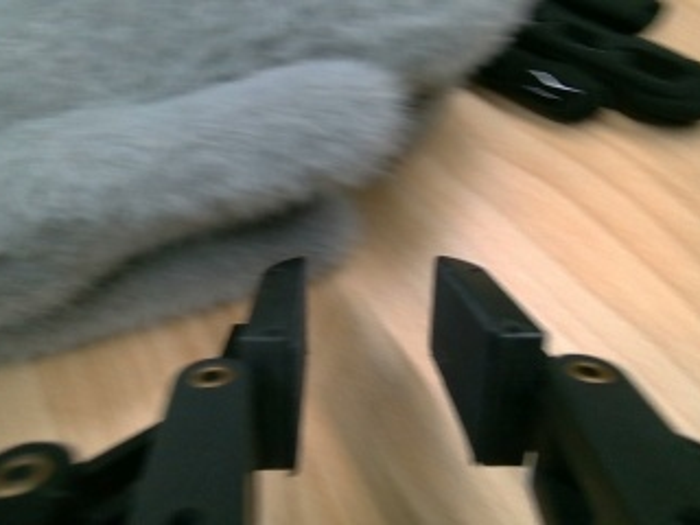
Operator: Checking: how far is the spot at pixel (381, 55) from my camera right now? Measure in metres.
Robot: 0.10 m
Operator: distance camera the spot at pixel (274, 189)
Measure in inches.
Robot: 4 in
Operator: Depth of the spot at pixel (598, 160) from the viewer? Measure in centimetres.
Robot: 15 cm
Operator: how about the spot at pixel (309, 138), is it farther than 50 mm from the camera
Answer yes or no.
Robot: yes
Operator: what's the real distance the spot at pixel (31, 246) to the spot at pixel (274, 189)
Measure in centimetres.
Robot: 5 cm
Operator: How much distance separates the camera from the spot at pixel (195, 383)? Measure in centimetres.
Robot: 6 cm
